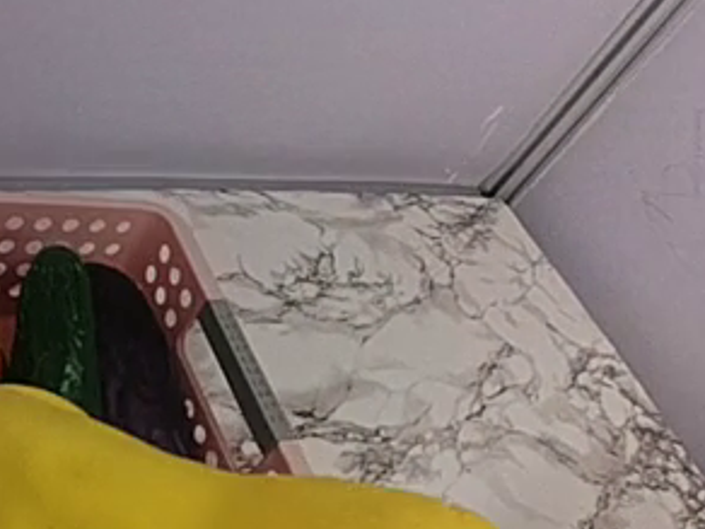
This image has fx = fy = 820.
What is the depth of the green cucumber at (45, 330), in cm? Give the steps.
Physical size ~ 3.2 cm
Opposite edges: (18, 330), (95, 330)
Size in pixels = 95 - 18 = 77 px
Depth = focal length * physical size / size in pixels = 820 * 3.2 / 77 = 34.1 cm
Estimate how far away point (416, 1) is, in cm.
57.1
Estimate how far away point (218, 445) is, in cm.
37.9
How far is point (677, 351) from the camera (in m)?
0.766
